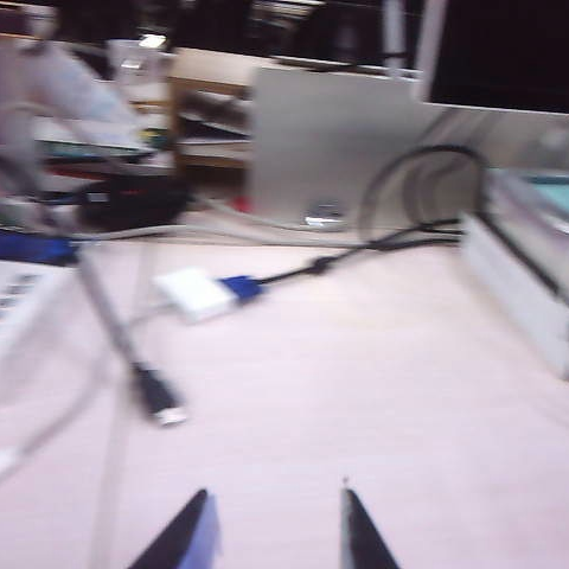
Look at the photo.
Laterally, the white adapter block at pixel (195, 293) lies away from the gripper tips by 4 inches left.
The approach depth from the fingertips to the white adapter block at pixel (195, 293) is about 12 inches.
